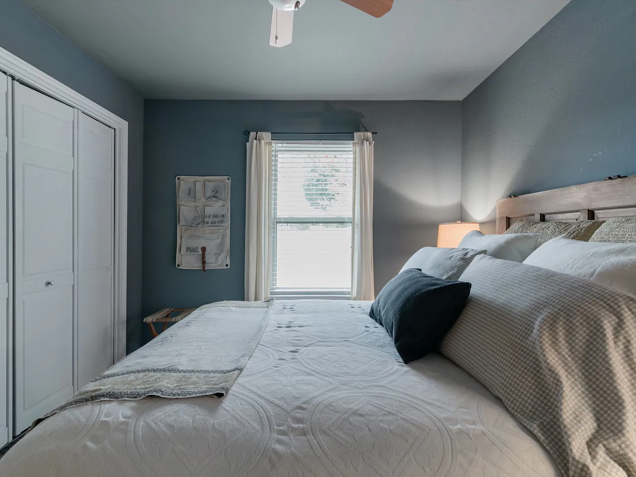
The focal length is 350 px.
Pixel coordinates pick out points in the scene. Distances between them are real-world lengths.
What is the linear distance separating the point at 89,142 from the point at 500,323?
2.88 m

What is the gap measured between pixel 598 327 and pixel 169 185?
3.35m

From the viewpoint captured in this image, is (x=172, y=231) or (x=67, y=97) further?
(x=172, y=231)

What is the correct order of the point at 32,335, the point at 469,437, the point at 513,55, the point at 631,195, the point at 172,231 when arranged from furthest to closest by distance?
the point at 172,231
the point at 513,55
the point at 32,335
the point at 631,195
the point at 469,437

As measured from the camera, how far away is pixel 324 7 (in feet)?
6.58

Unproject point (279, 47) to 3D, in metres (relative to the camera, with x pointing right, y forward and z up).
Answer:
(-0.26, 2.35, 1.30)

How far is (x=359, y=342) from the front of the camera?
1440 mm

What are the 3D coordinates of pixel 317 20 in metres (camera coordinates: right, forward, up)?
(0.00, 2.13, 1.33)

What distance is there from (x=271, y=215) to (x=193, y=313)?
1566 mm

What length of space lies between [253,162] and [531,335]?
9.17 ft

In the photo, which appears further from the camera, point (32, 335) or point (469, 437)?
point (32, 335)

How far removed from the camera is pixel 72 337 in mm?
2405

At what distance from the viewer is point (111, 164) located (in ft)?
9.38

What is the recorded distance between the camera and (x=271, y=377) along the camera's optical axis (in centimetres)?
108

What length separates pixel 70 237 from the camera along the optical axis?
237cm

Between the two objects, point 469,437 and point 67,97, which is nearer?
point 469,437

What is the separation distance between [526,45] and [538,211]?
1.17 metres

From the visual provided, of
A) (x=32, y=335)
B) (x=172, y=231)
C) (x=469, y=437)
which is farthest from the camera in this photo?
(x=172, y=231)

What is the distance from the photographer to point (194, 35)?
89.3 inches

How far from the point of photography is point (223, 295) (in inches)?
133

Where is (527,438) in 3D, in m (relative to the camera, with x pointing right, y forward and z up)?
(0.50, 0.84, -0.48)

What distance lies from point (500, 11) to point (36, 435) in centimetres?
280

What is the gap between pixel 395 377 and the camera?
109cm
